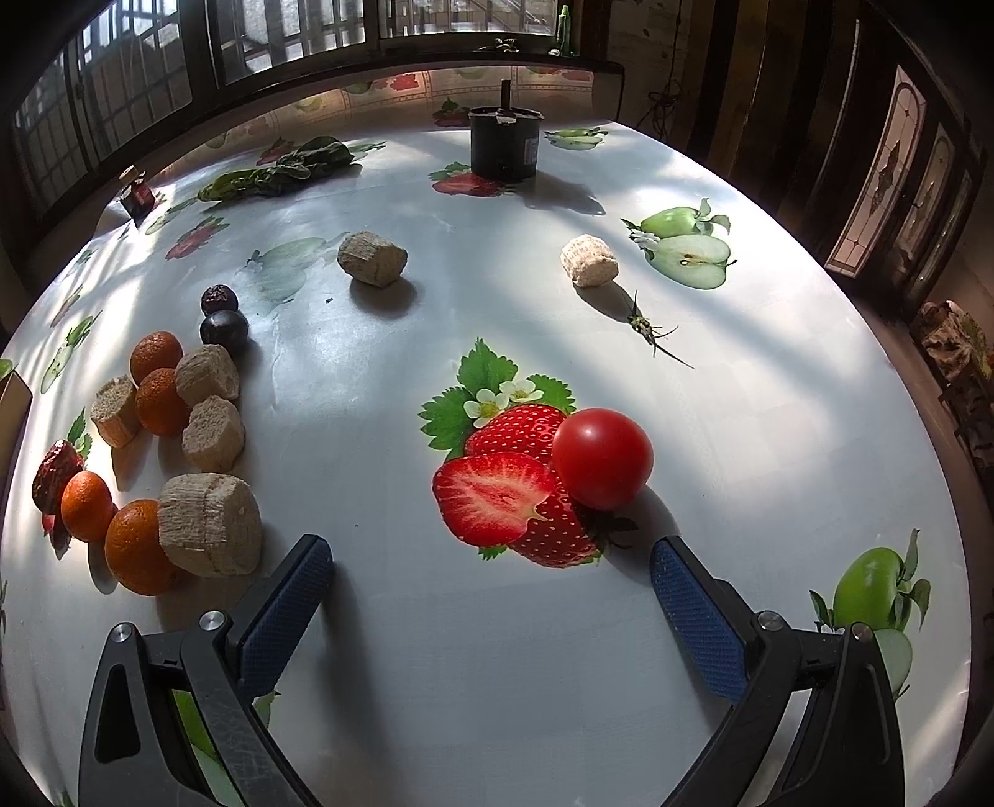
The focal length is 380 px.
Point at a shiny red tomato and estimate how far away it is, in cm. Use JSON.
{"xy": [602, 452], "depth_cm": 10.3}
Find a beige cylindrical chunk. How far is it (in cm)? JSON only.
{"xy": [209, 514], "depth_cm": 8.7}
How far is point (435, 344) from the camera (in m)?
0.157
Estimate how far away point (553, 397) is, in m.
0.143
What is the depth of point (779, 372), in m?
0.147
